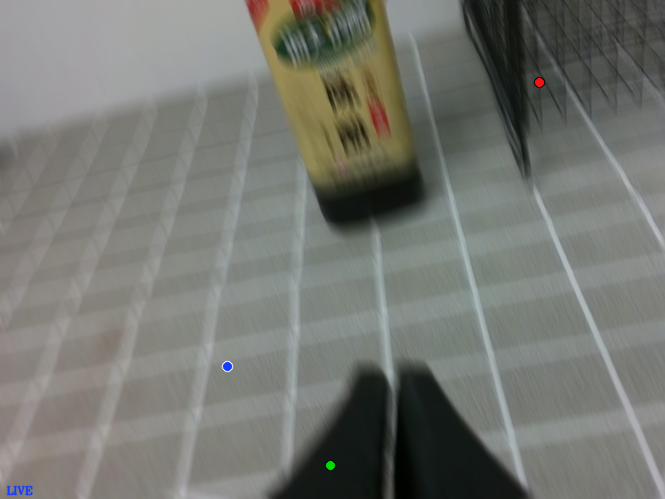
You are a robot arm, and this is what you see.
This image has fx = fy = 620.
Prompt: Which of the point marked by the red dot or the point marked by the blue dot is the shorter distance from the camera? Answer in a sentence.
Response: The point marked by the blue dot is nearer the lens.

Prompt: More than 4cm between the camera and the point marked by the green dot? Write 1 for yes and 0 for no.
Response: 1

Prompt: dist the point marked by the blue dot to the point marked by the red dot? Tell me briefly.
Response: ~29.6cm

